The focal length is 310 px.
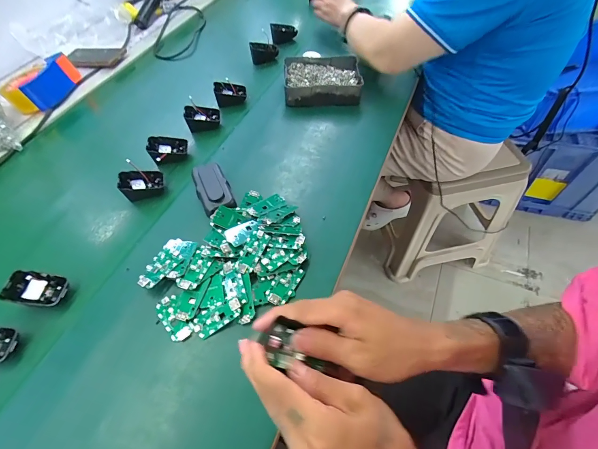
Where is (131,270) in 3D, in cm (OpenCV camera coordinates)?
(-24.0, 6.7, 44.0)

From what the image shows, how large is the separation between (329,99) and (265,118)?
0.462 feet

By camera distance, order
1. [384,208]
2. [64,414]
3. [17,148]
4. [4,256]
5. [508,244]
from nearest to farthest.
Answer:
[64,414], [4,256], [17,148], [384,208], [508,244]

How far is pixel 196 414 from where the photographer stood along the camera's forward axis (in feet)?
1.128

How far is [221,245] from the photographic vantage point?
435mm

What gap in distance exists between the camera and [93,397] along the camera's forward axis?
1.140ft

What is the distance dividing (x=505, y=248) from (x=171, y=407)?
1.304 metres

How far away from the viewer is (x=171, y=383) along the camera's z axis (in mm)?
360

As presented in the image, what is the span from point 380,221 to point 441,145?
43.0 cm

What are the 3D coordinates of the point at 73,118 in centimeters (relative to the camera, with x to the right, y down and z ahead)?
(-55.4, -26.1, 75.0)

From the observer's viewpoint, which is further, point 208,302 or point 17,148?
point 17,148

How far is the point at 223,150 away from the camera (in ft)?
1.880

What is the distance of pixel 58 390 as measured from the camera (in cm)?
35.1

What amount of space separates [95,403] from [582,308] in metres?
0.543

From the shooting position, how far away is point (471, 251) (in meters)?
1.093

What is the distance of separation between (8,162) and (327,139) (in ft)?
2.125

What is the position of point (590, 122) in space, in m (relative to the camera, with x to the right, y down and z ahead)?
(1.003, -0.349, 1.053)

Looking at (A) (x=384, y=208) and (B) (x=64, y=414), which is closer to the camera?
(B) (x=64, y=414)

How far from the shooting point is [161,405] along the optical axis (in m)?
0.346

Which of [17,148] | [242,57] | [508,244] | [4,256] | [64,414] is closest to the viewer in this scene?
[64,414]

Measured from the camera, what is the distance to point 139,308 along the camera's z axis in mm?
405

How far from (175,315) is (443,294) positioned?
1.030 meters

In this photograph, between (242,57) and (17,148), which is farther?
(242,57)
